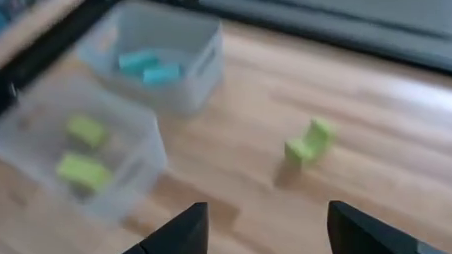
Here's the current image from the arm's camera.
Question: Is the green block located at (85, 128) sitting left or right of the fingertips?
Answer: left

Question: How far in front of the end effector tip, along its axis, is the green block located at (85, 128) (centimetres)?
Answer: 37.0 cm

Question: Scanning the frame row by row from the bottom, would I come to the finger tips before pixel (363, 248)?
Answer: no

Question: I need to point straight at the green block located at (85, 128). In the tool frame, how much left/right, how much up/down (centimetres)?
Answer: 24.4 cm left, then 7.2 cm down

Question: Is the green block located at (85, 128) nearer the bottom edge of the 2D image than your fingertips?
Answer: no

